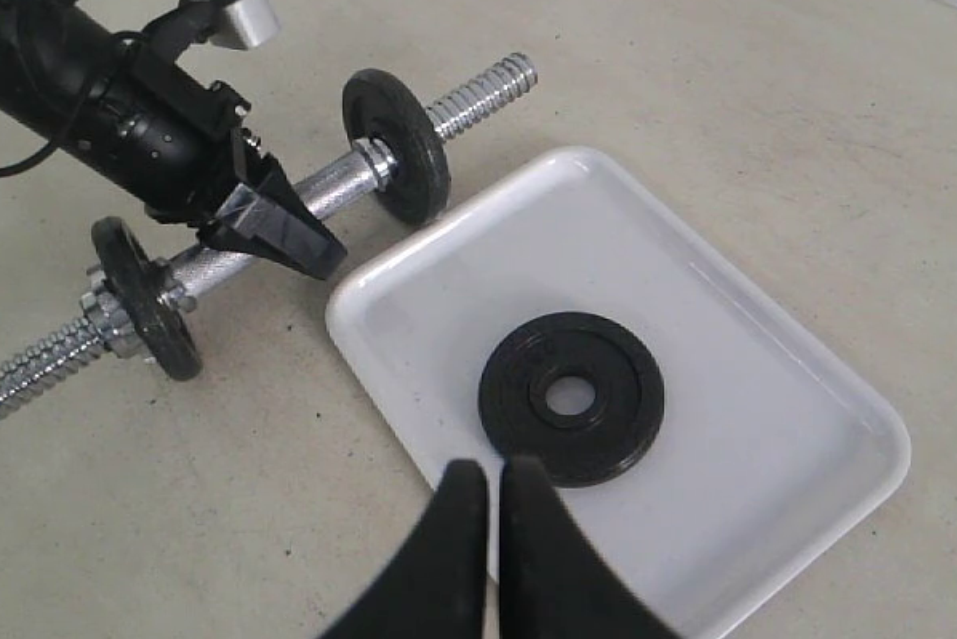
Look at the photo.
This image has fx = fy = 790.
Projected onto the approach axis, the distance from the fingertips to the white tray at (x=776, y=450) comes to 22cm.
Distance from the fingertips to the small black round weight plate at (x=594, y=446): 26cm.
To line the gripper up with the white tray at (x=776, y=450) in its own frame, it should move 13cm to the right and 13cm down.
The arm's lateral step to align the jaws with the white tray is 13cm to the right.
